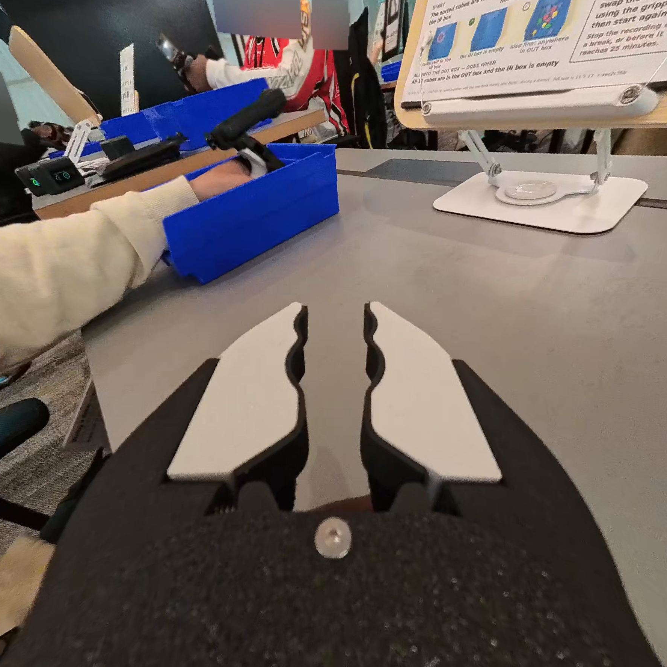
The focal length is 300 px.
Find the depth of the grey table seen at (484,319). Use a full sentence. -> The estimated depth of the grey table seen at (484,319) from the camera is 273 mm.
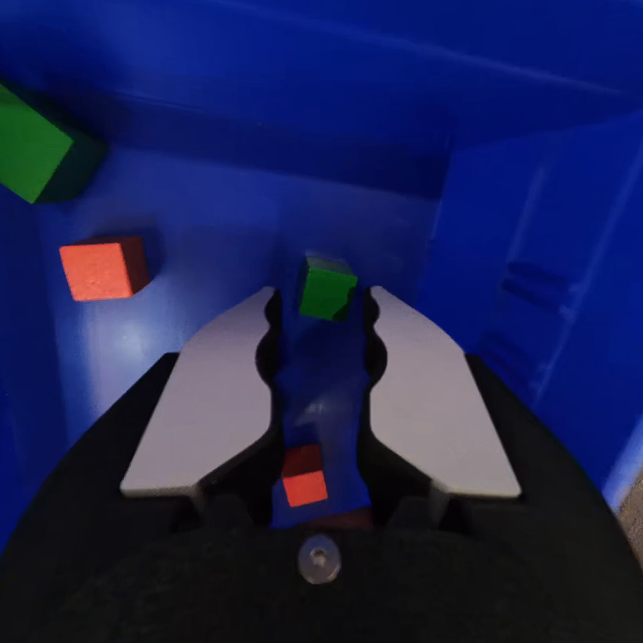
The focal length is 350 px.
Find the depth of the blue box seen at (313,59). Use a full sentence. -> The estimated depth of the blue box seen at (313,59) from the camera is 80 mm.
